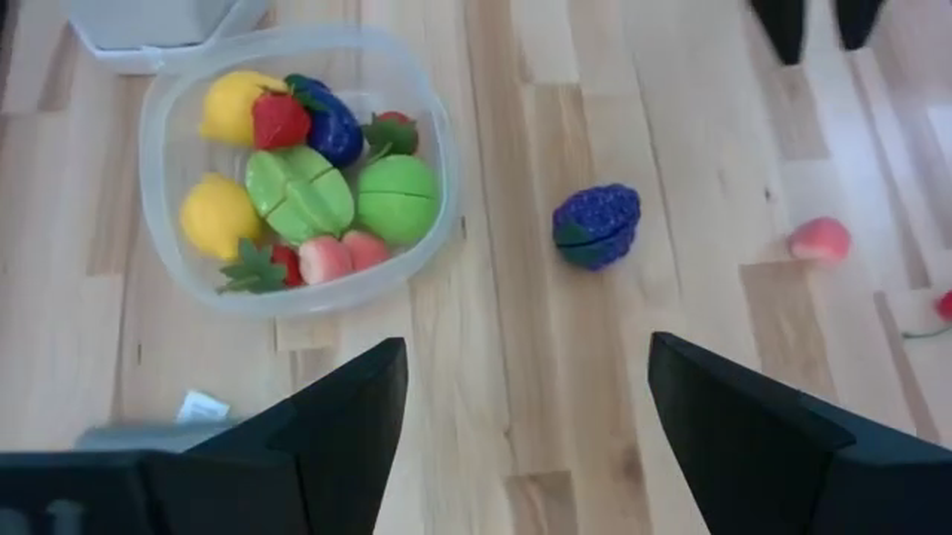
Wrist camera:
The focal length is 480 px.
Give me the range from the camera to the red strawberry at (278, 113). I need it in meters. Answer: 0.264 meters
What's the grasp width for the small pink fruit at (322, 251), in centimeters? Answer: 2.6 centimeters
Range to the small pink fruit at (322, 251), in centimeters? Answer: 25.9 centimeters
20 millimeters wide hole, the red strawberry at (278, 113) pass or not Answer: no
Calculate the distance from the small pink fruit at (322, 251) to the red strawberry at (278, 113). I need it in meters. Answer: 0.081 meters
